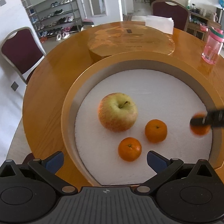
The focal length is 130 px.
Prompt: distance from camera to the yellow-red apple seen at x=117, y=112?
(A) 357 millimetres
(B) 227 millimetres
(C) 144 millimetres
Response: (B) 227 millimetres

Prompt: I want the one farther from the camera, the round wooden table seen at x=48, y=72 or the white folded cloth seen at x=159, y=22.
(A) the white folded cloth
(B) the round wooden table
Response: (A) the white folded cloth

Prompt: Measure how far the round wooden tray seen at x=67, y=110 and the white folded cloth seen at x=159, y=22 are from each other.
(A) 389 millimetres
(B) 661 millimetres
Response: (B) 661 millimetres

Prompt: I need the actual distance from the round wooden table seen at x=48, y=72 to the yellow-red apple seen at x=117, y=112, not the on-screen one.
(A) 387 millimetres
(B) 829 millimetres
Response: (A) 387 millimetres

